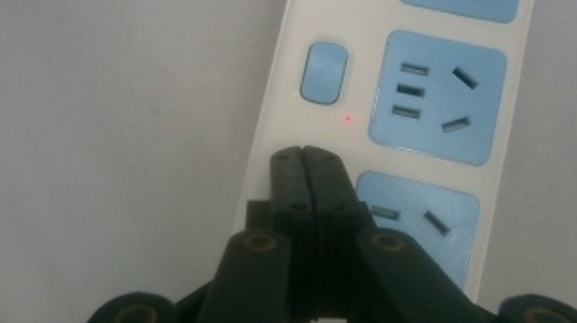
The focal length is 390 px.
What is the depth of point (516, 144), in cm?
13.6
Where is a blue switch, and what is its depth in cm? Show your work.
Location: (324, 65)
Edge pixels: (317, 103), (330, 43)
Apparent span = √((330 - 317)² + (103 - 43)²) = 61 px
Real span ≈ 1.8 cm
Distance = focal length × real span / apparent span = 390 × 1.8 / 61 = 11.5 cm
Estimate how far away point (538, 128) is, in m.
0.136
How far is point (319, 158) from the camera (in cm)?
10.2
